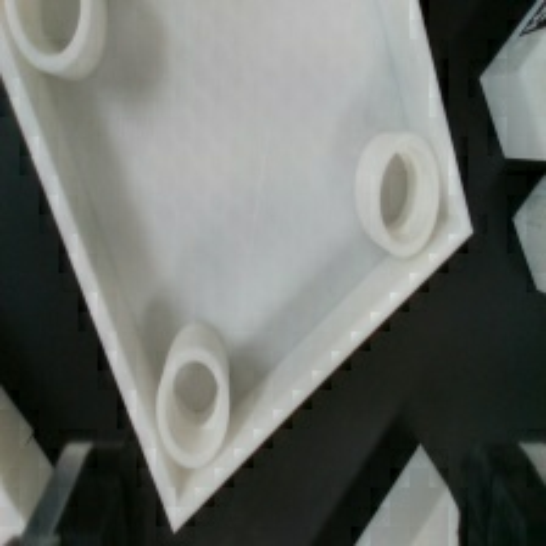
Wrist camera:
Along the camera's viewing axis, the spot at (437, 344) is 9 in out.
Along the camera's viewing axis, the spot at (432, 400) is 9 in out.
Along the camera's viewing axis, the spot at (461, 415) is 9 in out.
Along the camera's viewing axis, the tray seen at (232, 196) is 8 in out.
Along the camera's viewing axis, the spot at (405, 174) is 8 in out.
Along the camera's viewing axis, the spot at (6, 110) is 7 in out.
